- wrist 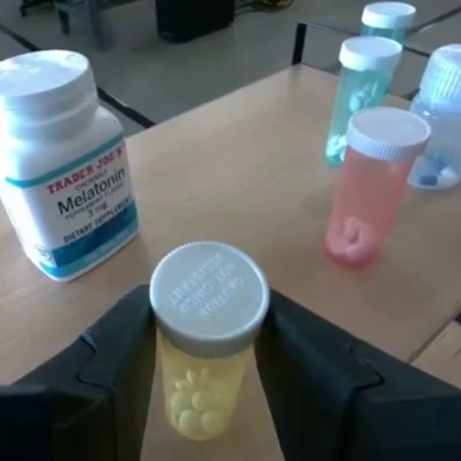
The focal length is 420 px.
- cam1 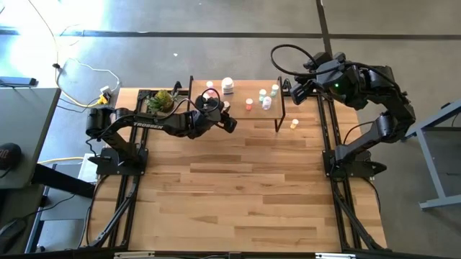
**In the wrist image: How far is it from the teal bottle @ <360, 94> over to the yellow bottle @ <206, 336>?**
About 16.9 cm.

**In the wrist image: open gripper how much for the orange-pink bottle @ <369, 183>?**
About 2.4 cm.

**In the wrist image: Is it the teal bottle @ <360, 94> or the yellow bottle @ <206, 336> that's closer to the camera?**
The yellow bottle.

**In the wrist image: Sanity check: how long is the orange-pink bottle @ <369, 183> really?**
About 6.4 cm.

